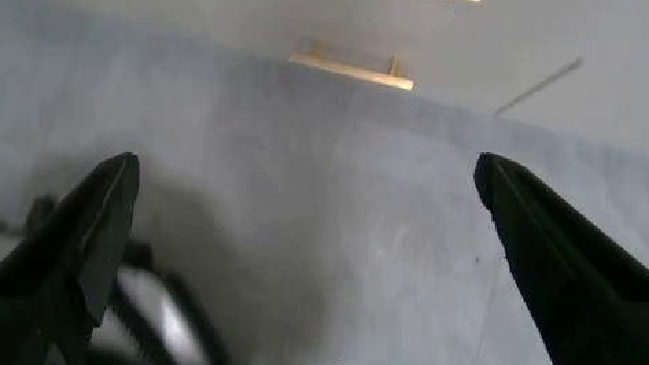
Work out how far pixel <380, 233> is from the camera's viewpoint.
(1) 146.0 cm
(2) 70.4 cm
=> 2
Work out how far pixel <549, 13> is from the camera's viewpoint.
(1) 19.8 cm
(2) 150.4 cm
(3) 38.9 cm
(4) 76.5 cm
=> 3
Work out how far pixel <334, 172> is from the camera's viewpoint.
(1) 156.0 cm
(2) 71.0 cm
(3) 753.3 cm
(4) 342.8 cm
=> 2
